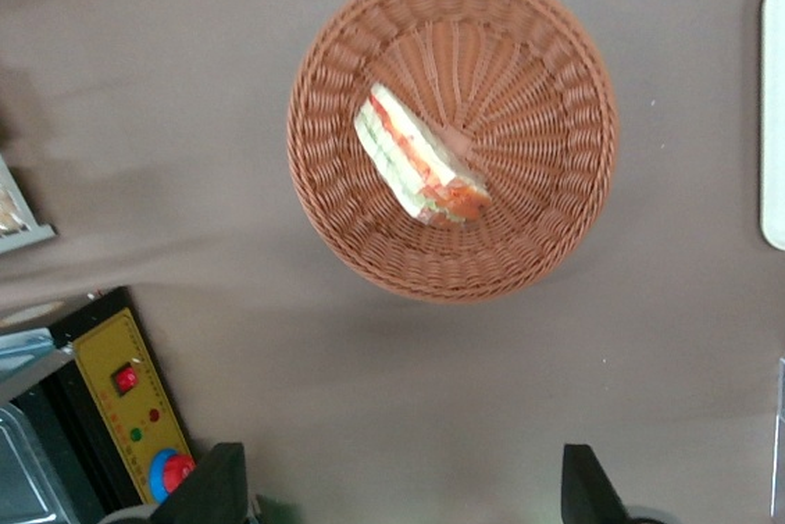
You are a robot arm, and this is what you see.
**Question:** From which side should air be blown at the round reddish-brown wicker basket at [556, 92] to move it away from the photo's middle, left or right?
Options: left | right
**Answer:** left

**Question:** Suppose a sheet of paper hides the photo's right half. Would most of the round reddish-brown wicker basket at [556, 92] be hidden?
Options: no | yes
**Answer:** yes

